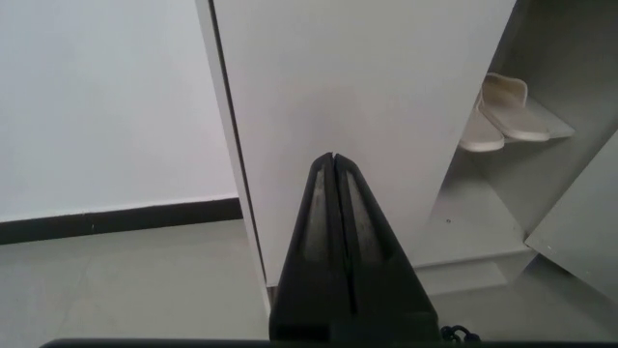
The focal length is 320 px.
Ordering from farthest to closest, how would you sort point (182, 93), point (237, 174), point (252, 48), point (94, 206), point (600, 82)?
point (94, 206) > point (182, 93) > point (600, 82) > point (237, 174) > point (252, 48)

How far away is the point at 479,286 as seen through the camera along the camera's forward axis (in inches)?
27.89

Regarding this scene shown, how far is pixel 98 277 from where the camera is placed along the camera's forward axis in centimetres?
73.1

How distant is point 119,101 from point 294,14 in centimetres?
49.2

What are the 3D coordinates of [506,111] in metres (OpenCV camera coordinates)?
(0.330, -0.110, 0.523)

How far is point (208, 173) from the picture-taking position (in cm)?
74.3

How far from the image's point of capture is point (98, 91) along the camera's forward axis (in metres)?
0.576

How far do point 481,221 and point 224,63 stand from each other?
618 millimetres

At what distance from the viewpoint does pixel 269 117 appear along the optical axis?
300mm

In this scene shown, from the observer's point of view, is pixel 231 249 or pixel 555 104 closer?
pixel 555 104

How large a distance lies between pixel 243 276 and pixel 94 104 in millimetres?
467

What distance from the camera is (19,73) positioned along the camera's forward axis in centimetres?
54.0

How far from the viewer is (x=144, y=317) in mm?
671

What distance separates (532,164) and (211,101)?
0.629 m

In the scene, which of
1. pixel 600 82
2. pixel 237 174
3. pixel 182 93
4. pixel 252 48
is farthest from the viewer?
pixel 182 93

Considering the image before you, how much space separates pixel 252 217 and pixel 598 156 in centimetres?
50.3

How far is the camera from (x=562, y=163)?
536 mm

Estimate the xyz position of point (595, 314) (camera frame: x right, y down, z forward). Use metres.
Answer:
(0.632, 0.301, 0.692)

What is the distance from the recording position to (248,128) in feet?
0.990

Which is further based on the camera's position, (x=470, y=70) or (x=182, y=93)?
(x=182, y=93)

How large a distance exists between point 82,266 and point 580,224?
1023 millimetres

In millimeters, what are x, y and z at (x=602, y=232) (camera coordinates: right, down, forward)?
(465, 87, 497)

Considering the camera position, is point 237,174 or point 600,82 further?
point 600,82
